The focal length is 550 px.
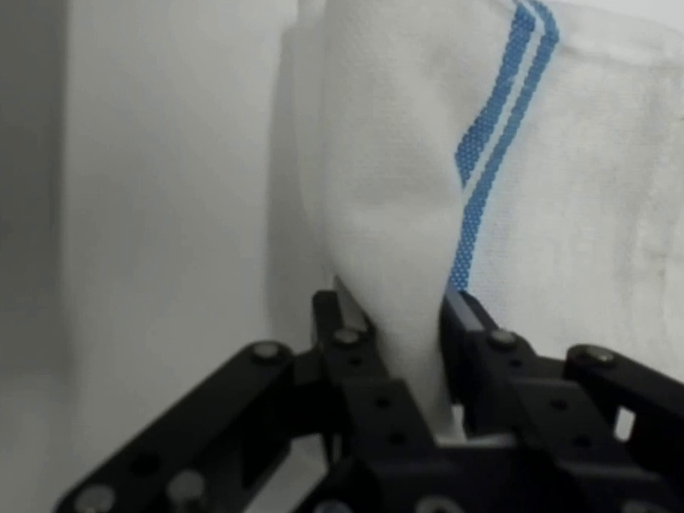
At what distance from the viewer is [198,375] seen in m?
0.178

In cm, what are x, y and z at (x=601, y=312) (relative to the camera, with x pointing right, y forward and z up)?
(9.7, 21.6, -2.1)

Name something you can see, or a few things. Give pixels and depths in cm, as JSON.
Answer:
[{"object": "towel", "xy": [401, 146], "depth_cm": 14.6}]

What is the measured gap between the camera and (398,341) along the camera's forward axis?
0.145 m

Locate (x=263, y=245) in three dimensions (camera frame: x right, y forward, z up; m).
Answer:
(-0.026, 0.182, 0.004)

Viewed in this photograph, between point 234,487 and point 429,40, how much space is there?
12.2 cm

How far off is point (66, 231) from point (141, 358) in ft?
0.151

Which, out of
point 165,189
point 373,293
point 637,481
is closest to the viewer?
point 637,481

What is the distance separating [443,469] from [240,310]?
0.111m

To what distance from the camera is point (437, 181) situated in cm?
15.1

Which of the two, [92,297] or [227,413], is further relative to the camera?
[92,297]

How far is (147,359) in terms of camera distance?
0.170 metres

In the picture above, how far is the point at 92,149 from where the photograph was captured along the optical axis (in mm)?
157

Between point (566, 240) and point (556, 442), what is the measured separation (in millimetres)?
132

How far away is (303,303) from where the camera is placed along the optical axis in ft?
0.622

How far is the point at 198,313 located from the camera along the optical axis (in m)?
0.175

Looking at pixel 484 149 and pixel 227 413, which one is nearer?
pixel 227 413

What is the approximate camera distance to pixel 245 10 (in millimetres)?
171
